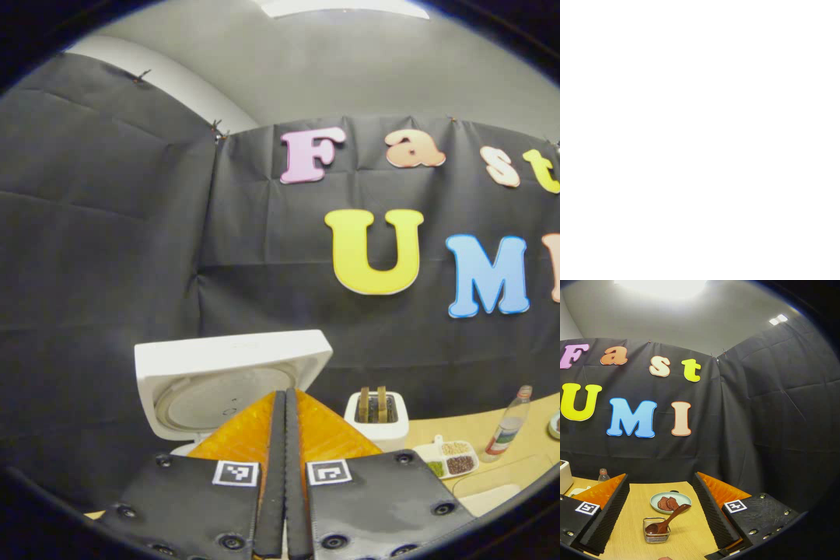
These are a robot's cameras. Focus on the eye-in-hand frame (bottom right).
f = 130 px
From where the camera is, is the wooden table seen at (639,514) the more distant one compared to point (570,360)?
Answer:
nope
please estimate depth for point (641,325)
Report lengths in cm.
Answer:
Approximately 160.3 cm.
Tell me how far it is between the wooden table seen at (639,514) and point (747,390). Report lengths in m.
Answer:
Straight line: 1.155 m.
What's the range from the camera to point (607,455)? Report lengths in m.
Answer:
Roughly 0.693 m from the viewpoint.
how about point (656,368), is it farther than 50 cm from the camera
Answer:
yep
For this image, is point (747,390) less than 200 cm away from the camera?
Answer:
yep
